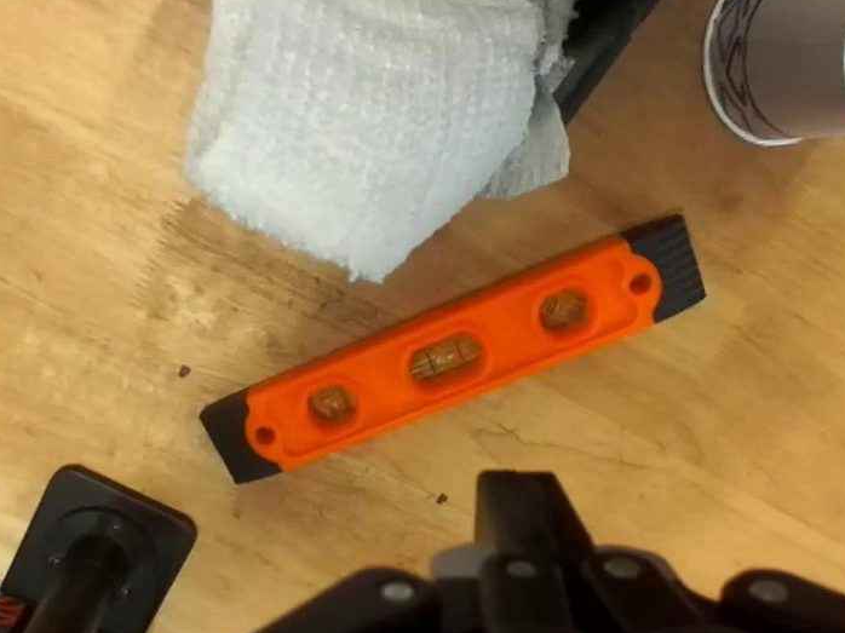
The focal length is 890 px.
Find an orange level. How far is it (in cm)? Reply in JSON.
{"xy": [590, 297], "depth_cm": 38.2}
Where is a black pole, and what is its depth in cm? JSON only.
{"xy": [51, 629], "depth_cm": 36.7}
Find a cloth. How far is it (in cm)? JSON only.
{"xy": [374, 105], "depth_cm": 19.2}
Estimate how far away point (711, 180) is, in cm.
37.9
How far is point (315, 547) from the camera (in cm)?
44.9
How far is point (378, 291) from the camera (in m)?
0.398
